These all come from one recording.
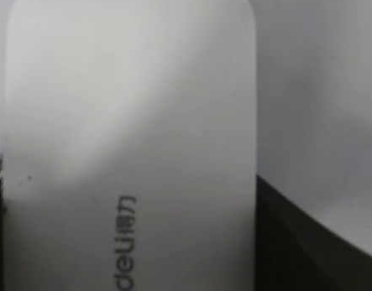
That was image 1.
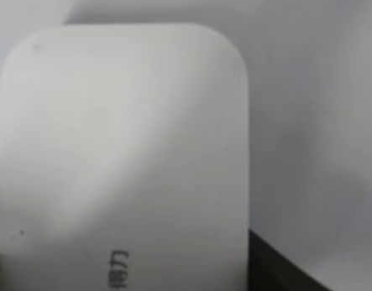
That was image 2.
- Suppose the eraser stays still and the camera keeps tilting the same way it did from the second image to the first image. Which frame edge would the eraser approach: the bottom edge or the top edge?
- The top edge
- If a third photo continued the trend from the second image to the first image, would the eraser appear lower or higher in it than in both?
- Higher
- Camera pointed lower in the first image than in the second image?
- Yes
